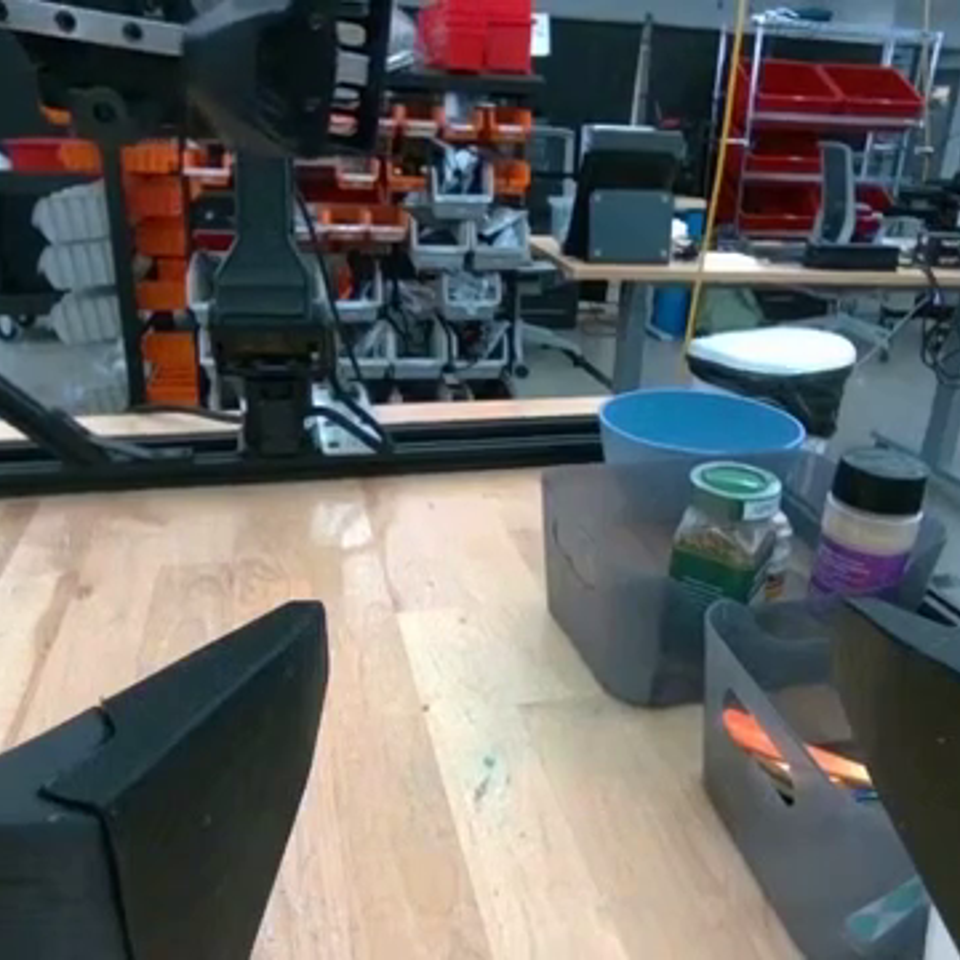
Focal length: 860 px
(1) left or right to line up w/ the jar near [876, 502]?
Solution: right
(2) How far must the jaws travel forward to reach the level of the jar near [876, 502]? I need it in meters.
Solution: 0.308 meters
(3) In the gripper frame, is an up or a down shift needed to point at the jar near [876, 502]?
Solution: down
